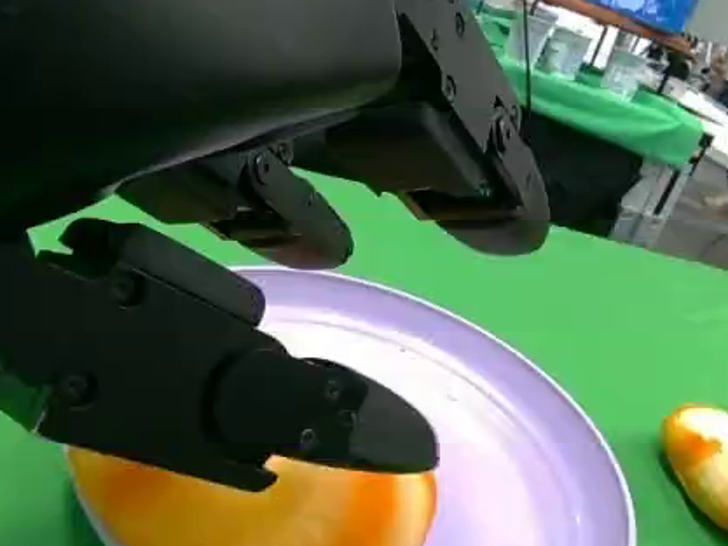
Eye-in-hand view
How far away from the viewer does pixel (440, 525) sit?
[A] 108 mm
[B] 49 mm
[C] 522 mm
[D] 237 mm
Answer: [D] 237 mm
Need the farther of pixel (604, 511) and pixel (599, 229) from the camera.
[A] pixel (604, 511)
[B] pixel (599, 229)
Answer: [B] pixel (599, 229)
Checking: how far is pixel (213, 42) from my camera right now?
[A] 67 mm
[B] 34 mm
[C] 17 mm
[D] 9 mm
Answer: [A] 67 mm
